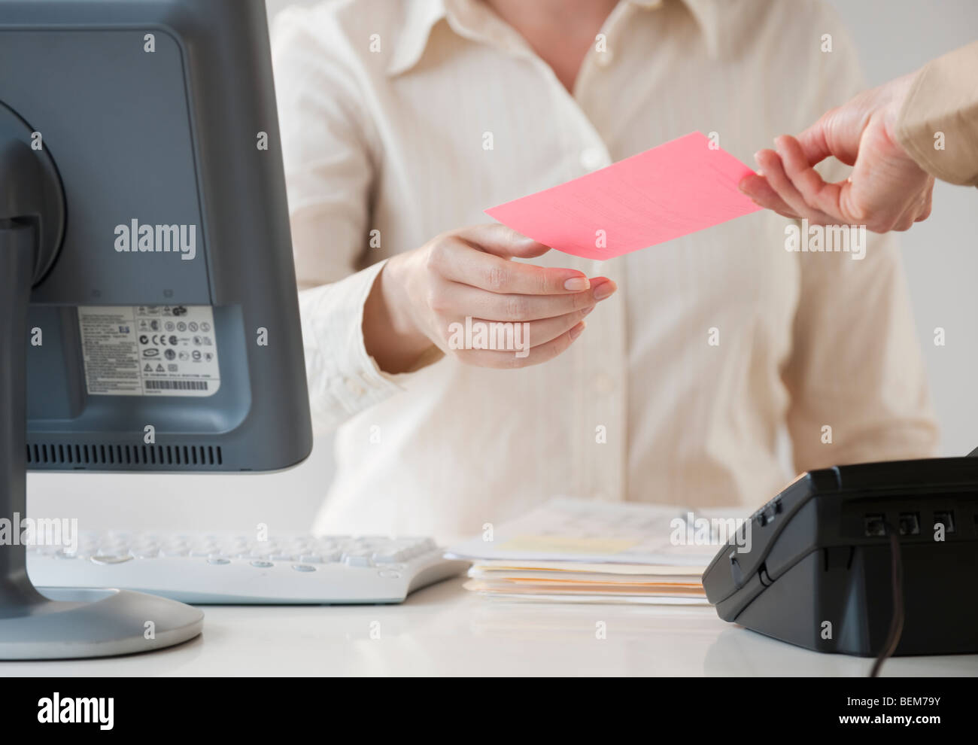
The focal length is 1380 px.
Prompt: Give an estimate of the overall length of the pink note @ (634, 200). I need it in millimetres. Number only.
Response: 172

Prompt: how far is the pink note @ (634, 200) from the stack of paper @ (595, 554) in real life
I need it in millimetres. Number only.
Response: 257

